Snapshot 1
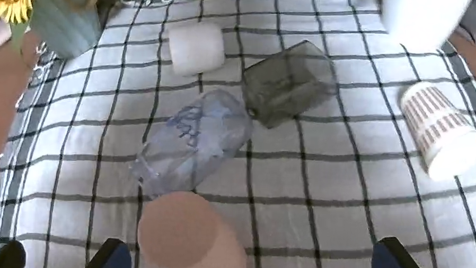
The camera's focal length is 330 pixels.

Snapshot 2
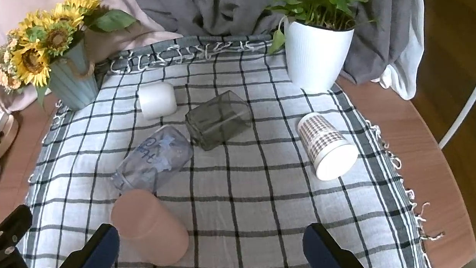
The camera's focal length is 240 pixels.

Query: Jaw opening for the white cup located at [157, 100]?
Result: around 6.8 centimetres
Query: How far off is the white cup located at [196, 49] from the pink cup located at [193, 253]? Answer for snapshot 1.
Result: around 26.4 centimetres
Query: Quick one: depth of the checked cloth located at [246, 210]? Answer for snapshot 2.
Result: around 32.7 centimetres
